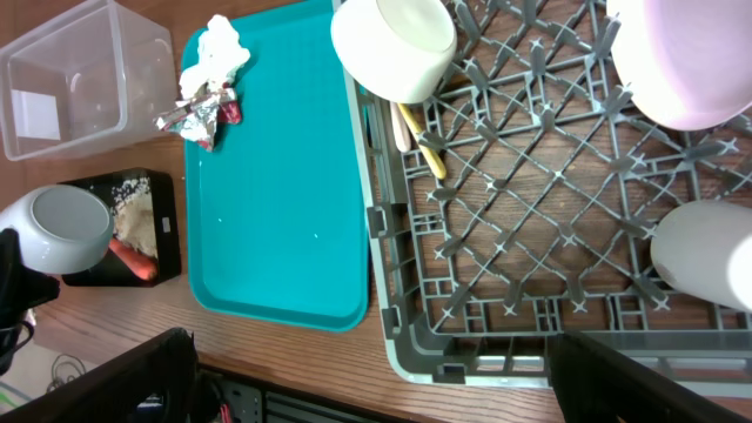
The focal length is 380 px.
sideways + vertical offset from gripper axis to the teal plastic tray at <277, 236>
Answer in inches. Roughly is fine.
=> Left by 5 in, down by 7 in.
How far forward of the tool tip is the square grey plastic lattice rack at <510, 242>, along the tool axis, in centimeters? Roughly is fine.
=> 27 cm.
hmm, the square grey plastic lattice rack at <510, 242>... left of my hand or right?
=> Right.
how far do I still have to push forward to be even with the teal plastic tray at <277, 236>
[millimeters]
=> 387 mm.
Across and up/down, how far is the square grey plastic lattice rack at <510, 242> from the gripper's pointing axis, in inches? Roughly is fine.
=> Right by 5 in, down by 5 in.
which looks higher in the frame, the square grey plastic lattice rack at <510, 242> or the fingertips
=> The square grey plastic lattice rack at <510, 242>.
